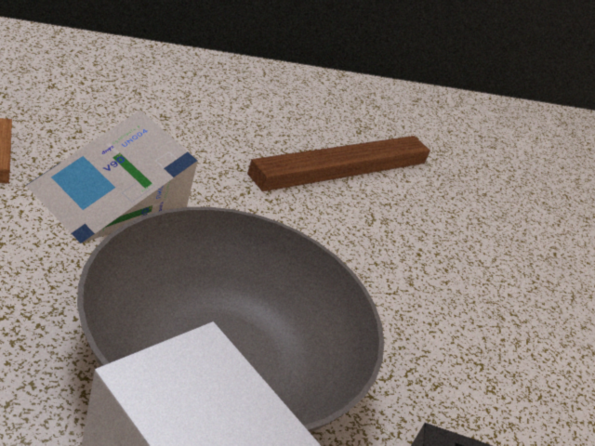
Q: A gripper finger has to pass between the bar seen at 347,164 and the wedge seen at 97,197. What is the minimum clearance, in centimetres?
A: About 6.7 centimetres.
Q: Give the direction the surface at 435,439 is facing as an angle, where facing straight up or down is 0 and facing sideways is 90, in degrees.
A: About 0 deg.
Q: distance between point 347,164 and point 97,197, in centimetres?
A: About 21.3 centimetres.
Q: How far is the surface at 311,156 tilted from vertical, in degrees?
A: About 90 deg.
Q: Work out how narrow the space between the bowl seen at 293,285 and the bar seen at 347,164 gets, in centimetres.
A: About 9.8 centimetres.
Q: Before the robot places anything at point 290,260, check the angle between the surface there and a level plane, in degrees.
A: About 59 deg.
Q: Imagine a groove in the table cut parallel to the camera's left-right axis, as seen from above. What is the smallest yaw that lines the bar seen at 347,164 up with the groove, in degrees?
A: About 34 deg.
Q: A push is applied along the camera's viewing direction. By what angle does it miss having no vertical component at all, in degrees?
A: About 36 deg.
